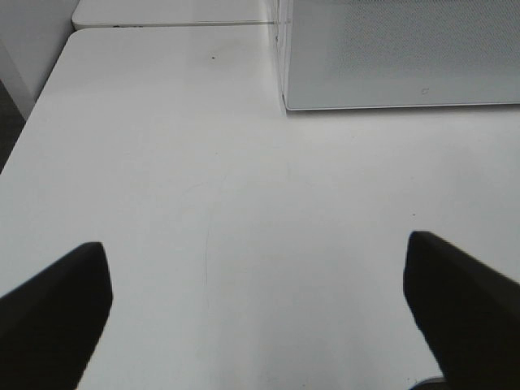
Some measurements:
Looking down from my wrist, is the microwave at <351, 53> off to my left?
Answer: No
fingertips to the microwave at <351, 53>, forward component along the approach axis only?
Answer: 38.8 cm in the pointing direction.
